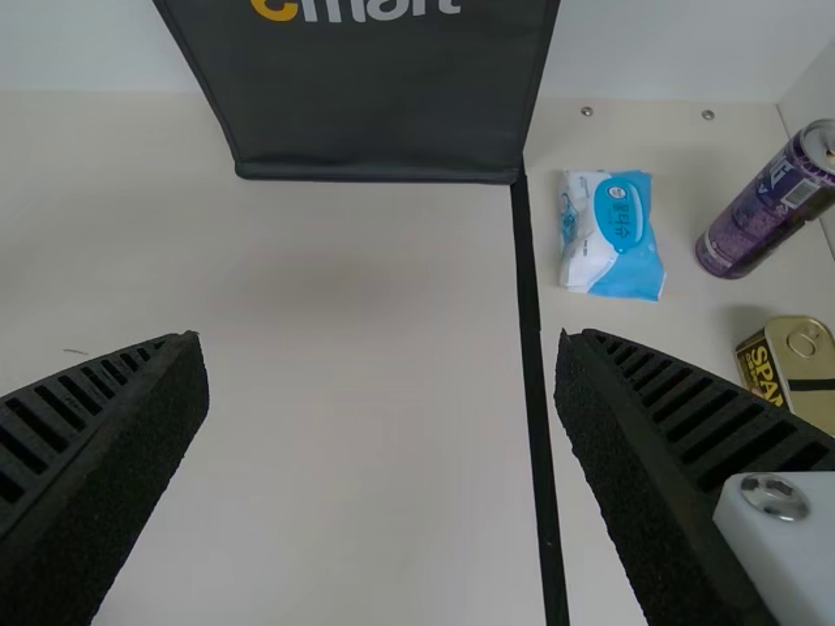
Query: Starting from the centre of the picture, which direction leads toward the purple can located at <767, 210>, left or right?
Result: right
Query: Should someone behind the camera, looking the same way, grab the gold tin located at <799, 365> with their left or right hand to avoid reaching across their body?
Result: right
Query: Panning which way, right or left, would be sensible if you want the gold tin located at <799, 365> centred in the shot?
Result: right
